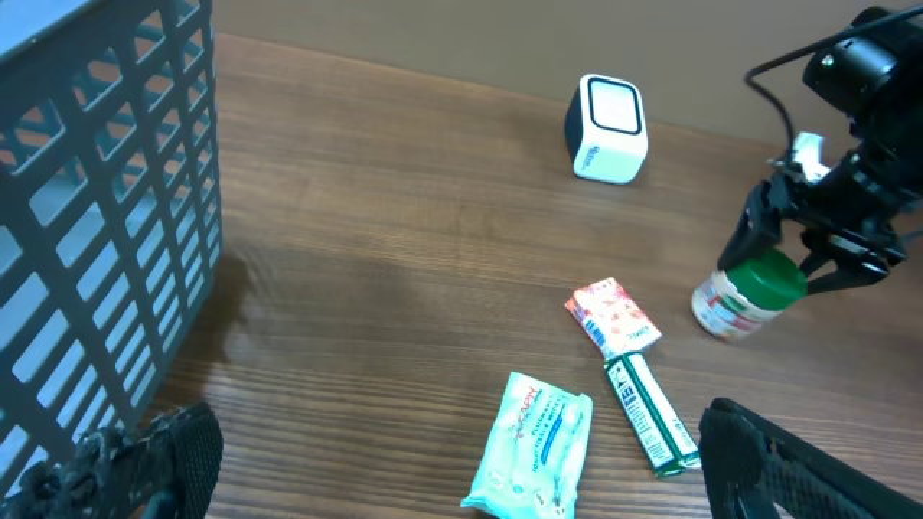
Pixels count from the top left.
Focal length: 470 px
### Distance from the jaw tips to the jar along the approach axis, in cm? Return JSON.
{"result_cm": 30.2}

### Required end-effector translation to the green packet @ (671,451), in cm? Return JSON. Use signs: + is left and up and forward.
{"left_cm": -15.8, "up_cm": -21.4, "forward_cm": 18.3}

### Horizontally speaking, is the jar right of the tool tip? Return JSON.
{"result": true}

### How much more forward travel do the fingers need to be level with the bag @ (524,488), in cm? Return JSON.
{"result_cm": 13.9}

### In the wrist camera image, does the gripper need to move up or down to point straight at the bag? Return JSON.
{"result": "down"}

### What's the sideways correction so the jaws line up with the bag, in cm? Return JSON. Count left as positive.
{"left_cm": -4.0}

